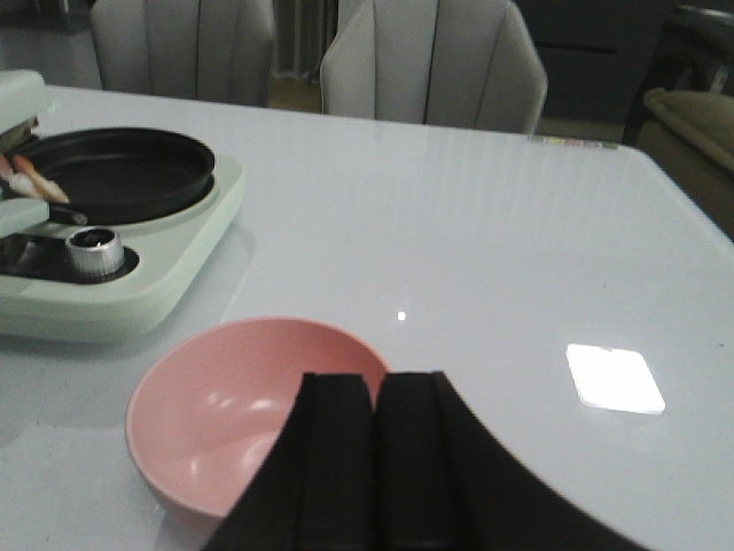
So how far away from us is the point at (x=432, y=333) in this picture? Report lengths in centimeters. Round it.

Approx. 44 cm

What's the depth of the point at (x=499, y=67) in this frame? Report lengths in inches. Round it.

Approx. 48 in

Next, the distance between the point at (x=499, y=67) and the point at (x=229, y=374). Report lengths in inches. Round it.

Approx. 42 in

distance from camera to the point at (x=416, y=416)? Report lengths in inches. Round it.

Approx. 4 in

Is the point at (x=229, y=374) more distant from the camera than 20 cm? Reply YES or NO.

YES

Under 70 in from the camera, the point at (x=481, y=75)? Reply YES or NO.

YES

